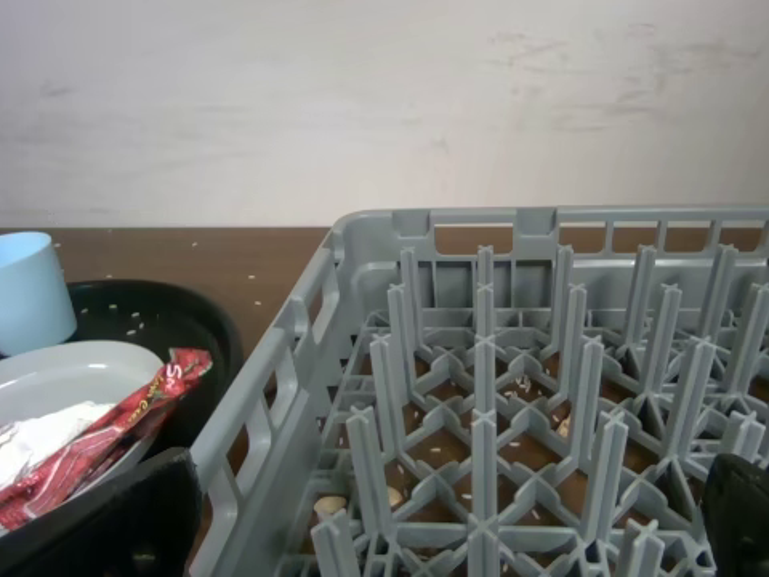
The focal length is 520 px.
<question>How far in front of the end effector tip, along its axis, is the plate at [23, 387]?</question>
<answer>~0.241 m.</answer>
<question>Relative to the gripper, is the plate at [23, 387] on the left?</question>
<answer>Yes.</answer>
